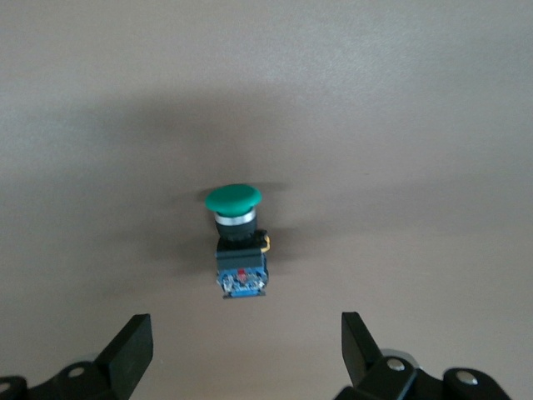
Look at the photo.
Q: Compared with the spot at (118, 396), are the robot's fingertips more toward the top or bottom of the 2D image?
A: The robot's fingertips are closer to the top edge than the spot at (118, 396).
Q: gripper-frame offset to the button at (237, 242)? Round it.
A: The fingertips need to go 1 centimetre to the left, 2 centimetres up and 6 centimetres forward.
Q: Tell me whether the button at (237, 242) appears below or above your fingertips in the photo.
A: In the photo, the button at (237, 242) is above the fingertips.
